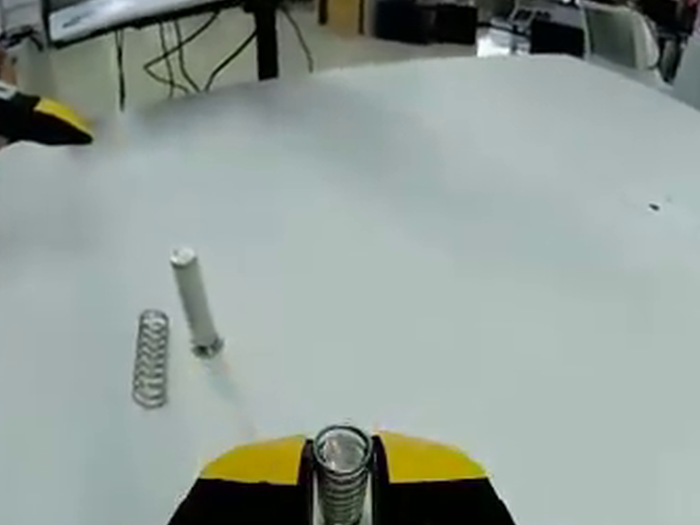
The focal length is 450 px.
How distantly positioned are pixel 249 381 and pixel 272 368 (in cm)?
1.3

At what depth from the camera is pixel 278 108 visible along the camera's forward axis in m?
0.50

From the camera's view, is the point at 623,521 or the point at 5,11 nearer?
the point at 623,521

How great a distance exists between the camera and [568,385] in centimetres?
19.8

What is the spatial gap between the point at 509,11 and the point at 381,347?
5.89 m

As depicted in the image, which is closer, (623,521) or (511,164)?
(623,521)

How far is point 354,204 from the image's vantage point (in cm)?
32.6

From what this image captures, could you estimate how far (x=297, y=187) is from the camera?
1.132 ft

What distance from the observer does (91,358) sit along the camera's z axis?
0.20 m

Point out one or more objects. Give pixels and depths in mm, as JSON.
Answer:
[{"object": "bare pin", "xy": [194, 299], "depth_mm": 188}]

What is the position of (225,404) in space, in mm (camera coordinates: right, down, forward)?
(-55, 64, 187)

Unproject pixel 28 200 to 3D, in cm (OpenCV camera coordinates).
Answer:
(-29.2, -5.4, 32.7)

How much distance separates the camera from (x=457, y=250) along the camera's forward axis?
0.935 ft

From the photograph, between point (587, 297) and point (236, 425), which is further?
point (587, 297)

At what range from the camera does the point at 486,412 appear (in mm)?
187

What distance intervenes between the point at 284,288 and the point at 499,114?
0.39m

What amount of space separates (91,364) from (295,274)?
12.7 centimetres

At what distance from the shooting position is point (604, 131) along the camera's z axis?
499 mm
